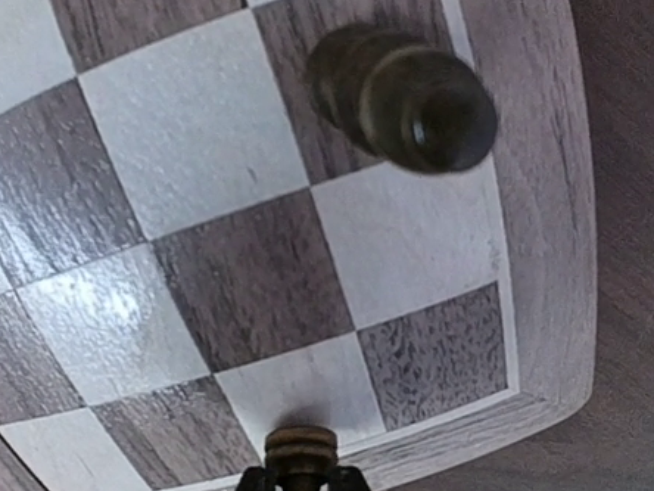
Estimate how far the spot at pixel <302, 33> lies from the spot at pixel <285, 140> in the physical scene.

Looks like 1.7 centimeters.

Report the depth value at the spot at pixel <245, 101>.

It's about 7.5 centimeters away.

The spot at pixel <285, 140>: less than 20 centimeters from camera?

Yes

